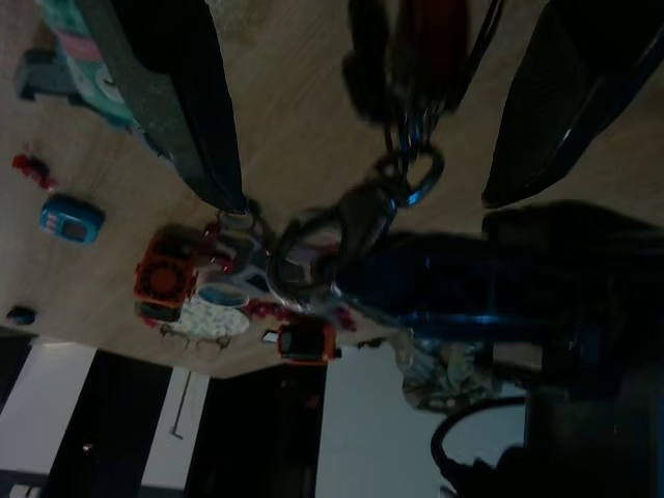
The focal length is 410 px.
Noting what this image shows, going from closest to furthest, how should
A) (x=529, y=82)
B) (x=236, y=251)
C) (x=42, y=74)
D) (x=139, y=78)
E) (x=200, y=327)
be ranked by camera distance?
(x=139, y=78) → (x=529, y=82) → (x=42, y=74) → (x=236, y=251) → (x=200, y=327)

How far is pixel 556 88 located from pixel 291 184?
34.4 centimetres

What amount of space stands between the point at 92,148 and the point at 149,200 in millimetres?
80

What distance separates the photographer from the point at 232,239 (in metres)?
0.492

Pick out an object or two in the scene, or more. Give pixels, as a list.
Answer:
- key rings [349, 229]

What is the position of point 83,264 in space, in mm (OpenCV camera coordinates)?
(-355, 11, 585)

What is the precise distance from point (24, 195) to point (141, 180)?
0.150 metres

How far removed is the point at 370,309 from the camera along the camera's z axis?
0.307 ft

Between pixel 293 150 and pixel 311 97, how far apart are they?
6.1 centimetres

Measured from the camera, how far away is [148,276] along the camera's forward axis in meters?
0.479

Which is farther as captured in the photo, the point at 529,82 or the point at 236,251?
the point at 236,251

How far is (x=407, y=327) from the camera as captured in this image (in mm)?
95

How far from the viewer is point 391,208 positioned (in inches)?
3.84

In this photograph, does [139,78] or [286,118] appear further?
[286,118]

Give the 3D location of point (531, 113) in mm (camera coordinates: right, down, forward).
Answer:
(41, -30, 85)

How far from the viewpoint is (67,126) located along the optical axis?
0.353 m

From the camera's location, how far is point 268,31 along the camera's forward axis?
0.889 feet

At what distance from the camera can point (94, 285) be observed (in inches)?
25.55
